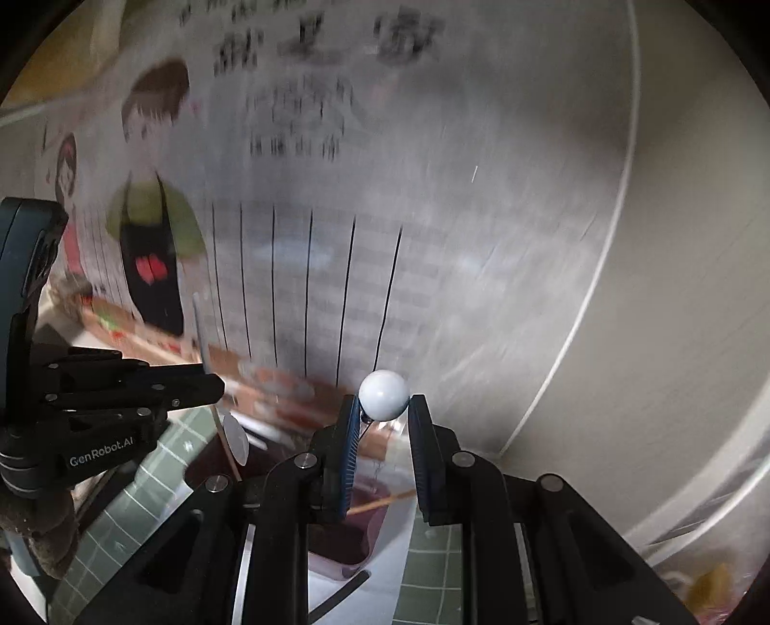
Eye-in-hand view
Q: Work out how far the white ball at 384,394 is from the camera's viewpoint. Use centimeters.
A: The depth is 12cm.
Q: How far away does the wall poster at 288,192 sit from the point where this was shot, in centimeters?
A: 24cm.
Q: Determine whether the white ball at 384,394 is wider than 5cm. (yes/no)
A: no
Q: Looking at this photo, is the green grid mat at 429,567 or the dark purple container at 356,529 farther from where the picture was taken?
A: the green grid mat
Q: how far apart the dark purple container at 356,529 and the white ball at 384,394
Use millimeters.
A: My estimate is 187mm.
